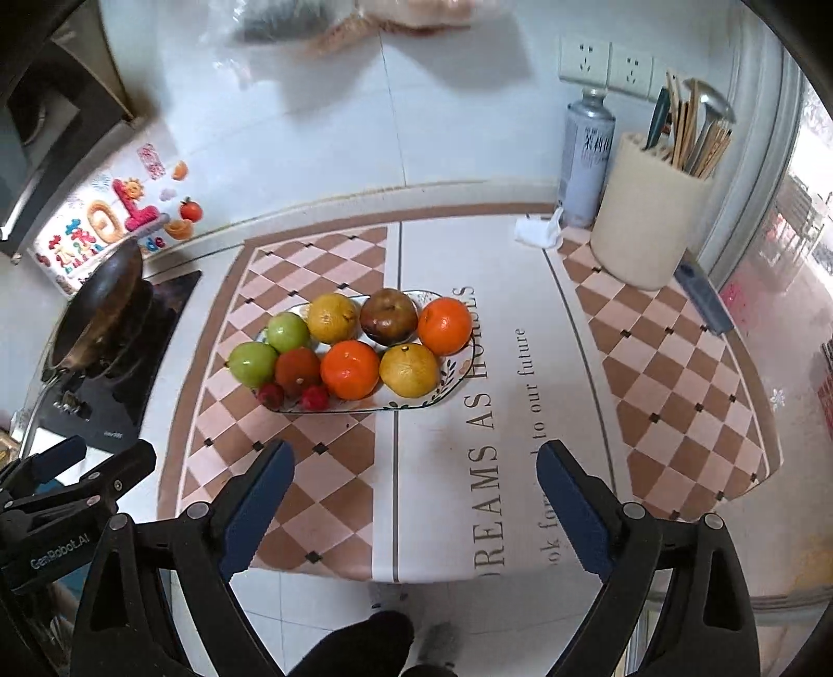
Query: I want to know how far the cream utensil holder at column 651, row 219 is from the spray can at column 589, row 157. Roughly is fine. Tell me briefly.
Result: roughly 15 centimetres
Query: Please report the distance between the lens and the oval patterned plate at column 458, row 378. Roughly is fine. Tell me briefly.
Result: 33 centimetres or so.
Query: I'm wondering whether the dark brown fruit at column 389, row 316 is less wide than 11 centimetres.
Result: yes
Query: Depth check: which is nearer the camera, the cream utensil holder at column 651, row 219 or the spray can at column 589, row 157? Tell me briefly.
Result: The closer one is the cream utensil holder.
